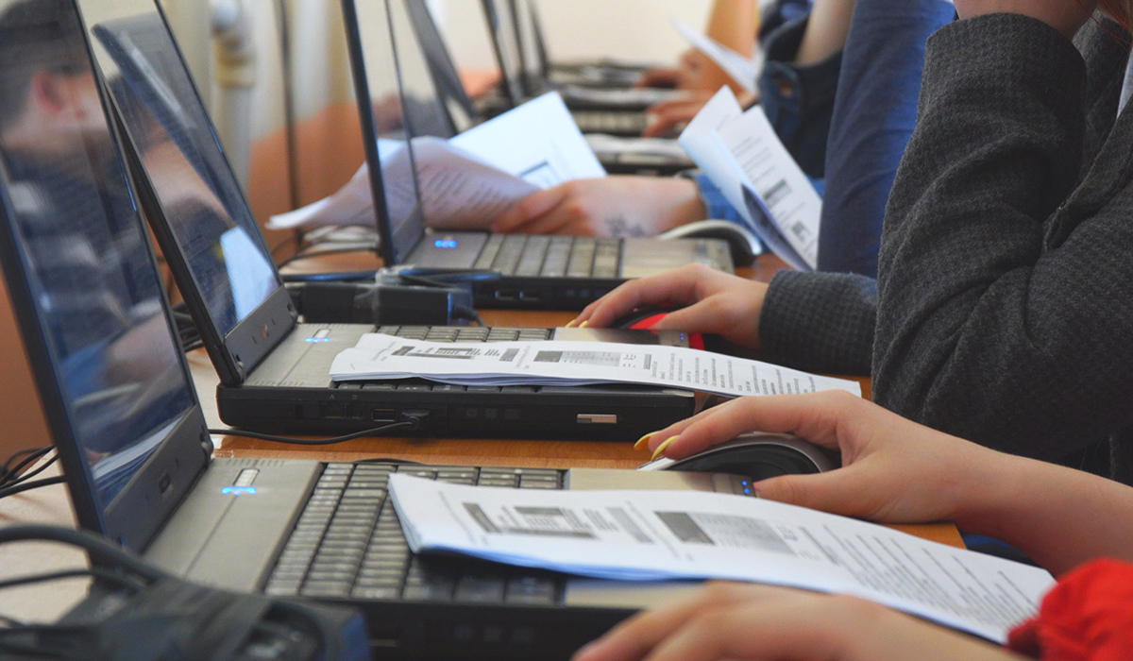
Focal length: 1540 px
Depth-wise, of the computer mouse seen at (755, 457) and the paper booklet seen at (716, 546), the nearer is the paper booklet.
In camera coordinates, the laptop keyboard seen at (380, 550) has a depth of 62 centimeters.
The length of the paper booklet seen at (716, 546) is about 27 centimeters.
